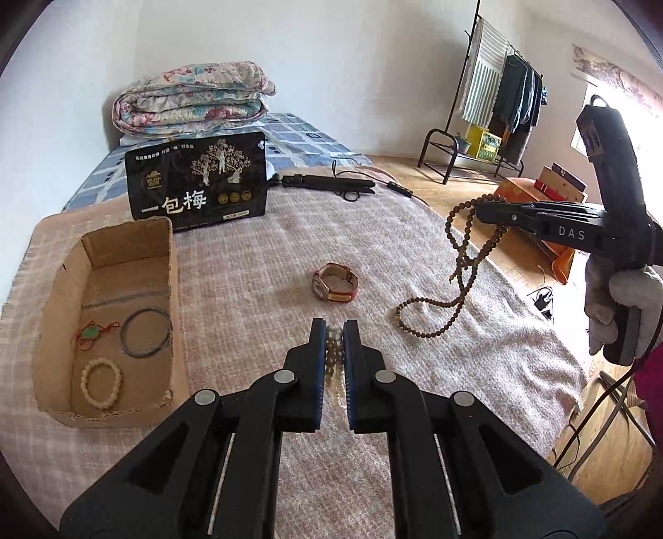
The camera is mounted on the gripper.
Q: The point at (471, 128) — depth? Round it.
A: Around 1.78 metres.
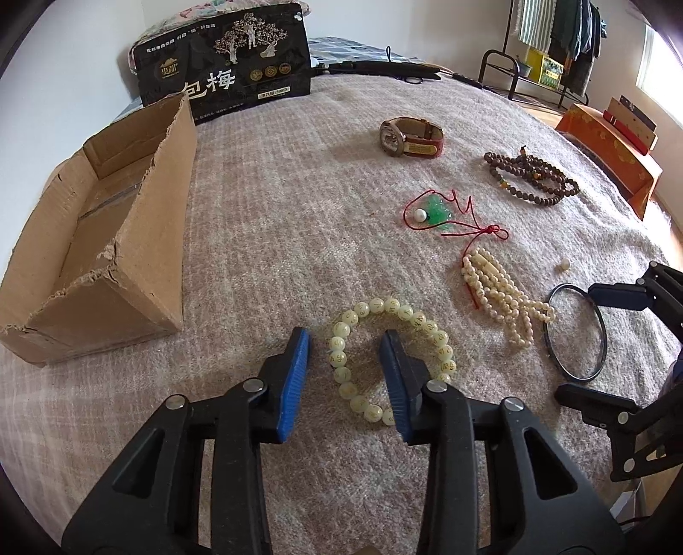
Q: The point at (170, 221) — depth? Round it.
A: Around 0.13 metres.
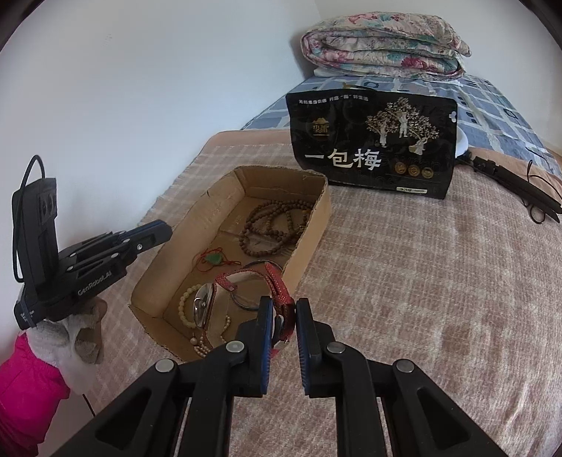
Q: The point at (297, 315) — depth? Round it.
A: Around 0.11 metres.
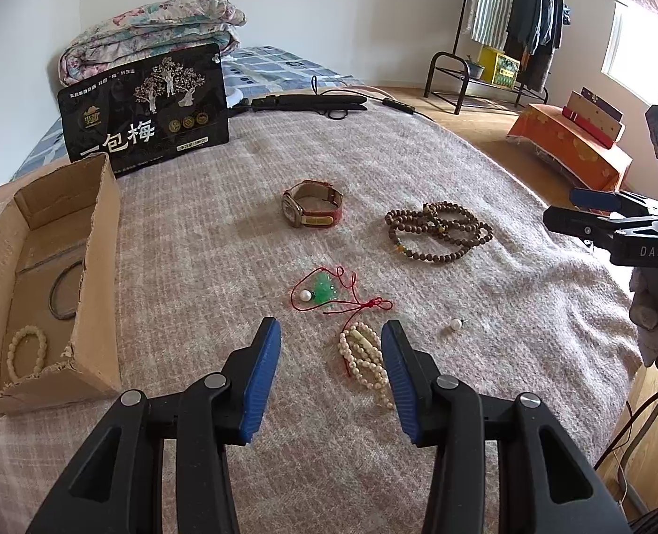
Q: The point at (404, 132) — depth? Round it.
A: Around 0.44 metres.
